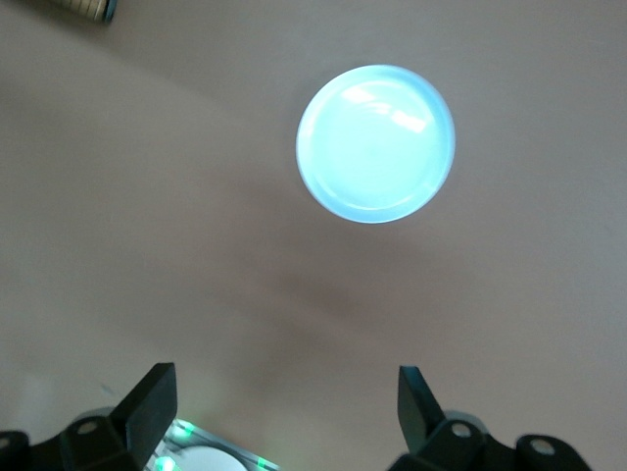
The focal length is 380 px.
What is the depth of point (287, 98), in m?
0.457
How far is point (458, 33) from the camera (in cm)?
42.1
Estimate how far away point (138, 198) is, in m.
0.508
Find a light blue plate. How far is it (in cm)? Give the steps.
Position in the image: (375, 137)
Endpoints: (375, 65), (375, 223)
Apparent size = 223 - 65 = 158 px
Actual size ≈ 18.4 cm
Distance = focal length × actual size / apparent size = 380 × 18.4 / 158 = 44.3 cm
